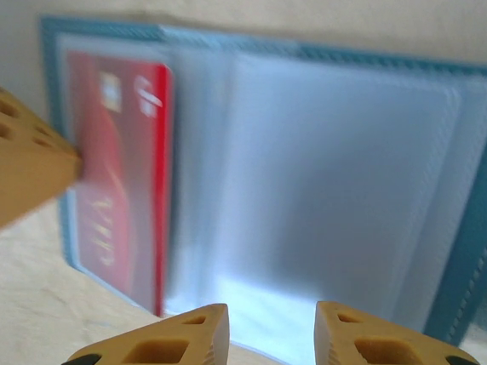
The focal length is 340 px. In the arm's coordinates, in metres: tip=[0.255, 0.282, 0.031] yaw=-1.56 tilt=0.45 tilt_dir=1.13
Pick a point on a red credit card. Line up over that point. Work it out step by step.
Red credit card: pixel (120, 97)
Where the gripper would land: (296, 284)
Error right in the image: about -0.055 m
Error up in the image: about 0.061 m
Image right, in the arm's axes = (cos(yaw), sin(yaw)) = (cos(-1.56), sin(-1.56)) = (0.011, -1.000)
Image up, in the arm's axes = (-sin(yaw), cos(yaw)) = (1.000, 0.011)
Move = error right * image right + error up * image up = -0.055 * (0.011, -1.000) + 0.061 * (1.000, 0.011) = (0.060, 0.056) m
Target = tip + move = (0.255, 0.282) + (0.060, 0.056) = (0.315, 0.338) m
Distance to move = sqrt(0.060^2 + 0.056^2) = 0.082 m
Lined up before moving (within 0.02 m)? 0.082 >= 0.02, so no
